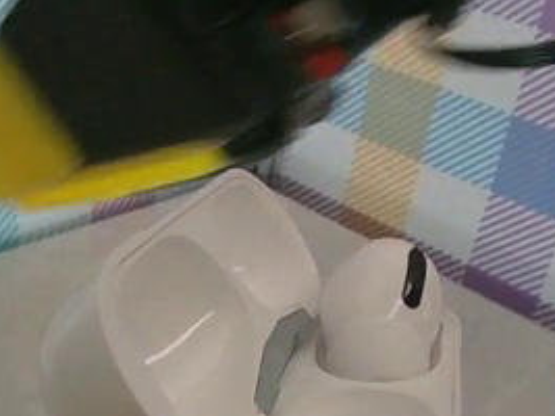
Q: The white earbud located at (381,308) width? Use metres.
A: 0.014m
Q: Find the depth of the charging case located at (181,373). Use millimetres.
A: 75mm
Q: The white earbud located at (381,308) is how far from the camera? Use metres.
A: 0.094m
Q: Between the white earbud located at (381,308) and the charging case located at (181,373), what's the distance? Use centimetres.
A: 2.7cm
